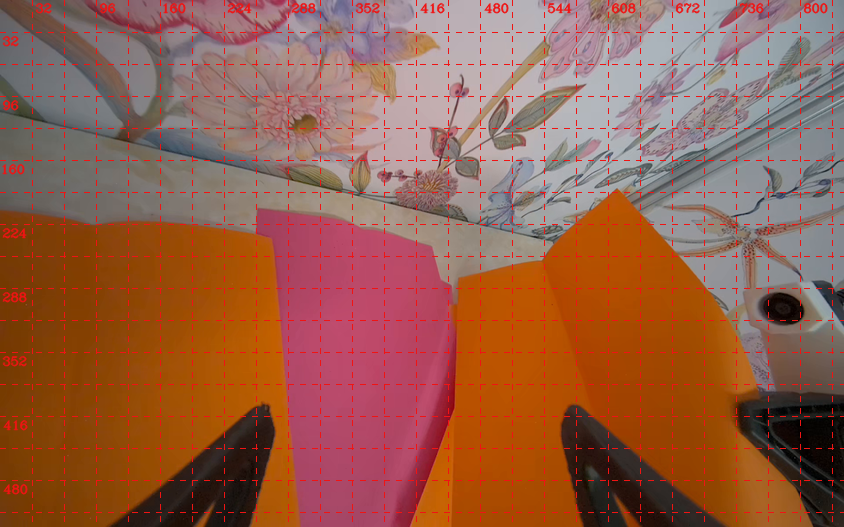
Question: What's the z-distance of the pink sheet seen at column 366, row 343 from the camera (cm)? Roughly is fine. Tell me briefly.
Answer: 27cm or so.

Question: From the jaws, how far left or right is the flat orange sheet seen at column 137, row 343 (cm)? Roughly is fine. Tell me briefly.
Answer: Looks like 16cm left.

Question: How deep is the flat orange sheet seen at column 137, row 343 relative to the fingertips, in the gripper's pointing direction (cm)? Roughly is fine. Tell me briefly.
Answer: About 7cm.

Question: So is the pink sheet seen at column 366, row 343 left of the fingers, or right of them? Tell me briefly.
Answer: I'm going with left.

